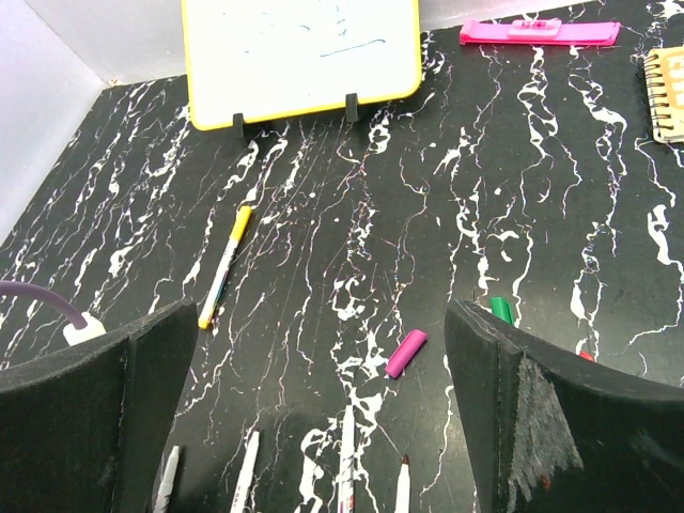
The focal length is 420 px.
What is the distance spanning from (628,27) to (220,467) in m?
0.567

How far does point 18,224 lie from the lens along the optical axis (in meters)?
0.633

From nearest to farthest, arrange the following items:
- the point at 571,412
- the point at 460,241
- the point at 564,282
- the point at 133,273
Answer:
the point at 571,412, the point at 564,282, the point at 460,241, the point at 133,273

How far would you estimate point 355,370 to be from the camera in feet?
1.121

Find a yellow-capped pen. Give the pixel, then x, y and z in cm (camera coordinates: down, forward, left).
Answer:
(227, 266), at (0.6, 43.6, 12.0)

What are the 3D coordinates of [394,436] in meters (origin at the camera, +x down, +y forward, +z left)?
(0.129, 0.307, -0.038)

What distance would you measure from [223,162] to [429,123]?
0.259 metres

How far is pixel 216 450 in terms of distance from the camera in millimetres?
348

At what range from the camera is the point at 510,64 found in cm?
45.0

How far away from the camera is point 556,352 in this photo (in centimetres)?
9.5

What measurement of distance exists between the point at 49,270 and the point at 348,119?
1.432ft

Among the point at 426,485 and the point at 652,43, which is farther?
the point at 652,43

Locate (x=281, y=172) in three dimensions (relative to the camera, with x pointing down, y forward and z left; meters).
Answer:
(-0.102, 0.487, 0.071)

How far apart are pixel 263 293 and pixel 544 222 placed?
0.261 metres

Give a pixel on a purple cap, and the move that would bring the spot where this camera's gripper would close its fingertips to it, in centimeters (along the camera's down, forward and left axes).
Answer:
(405, 354), offset (5.6, 17.5, -5.7)

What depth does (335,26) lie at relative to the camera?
467mm

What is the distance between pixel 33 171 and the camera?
680 millimetres

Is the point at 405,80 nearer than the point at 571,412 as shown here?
No

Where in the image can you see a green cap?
(499, 310)

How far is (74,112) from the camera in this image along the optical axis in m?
0.735
